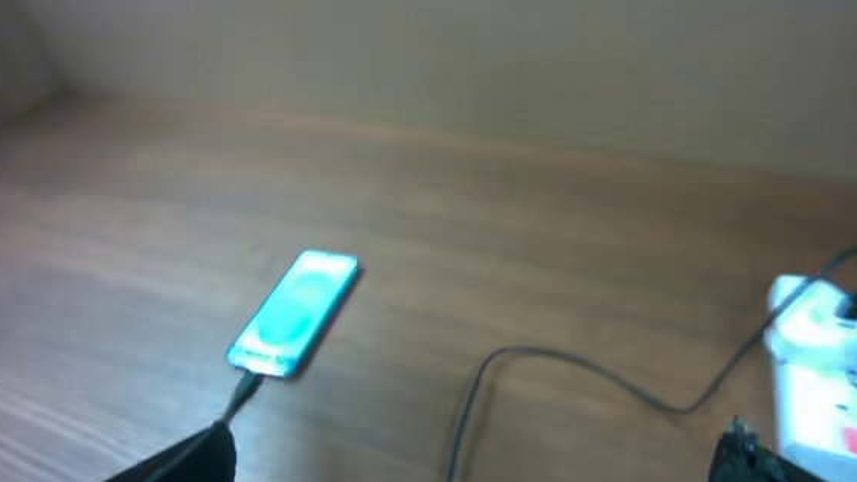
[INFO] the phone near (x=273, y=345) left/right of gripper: left
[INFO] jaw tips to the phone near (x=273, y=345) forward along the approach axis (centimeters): 30.1
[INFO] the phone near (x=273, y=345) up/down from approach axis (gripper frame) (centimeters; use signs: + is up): -17.0
